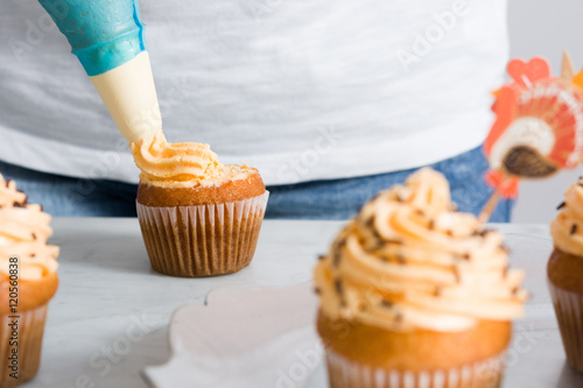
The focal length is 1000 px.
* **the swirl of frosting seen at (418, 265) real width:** 69 millimeters
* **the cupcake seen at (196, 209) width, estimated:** 66 millimeters
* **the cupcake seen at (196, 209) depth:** 494 millimeters
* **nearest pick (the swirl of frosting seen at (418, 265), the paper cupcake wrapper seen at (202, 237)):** the swirl of frosting
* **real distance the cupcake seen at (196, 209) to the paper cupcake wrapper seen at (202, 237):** 17 millimeters
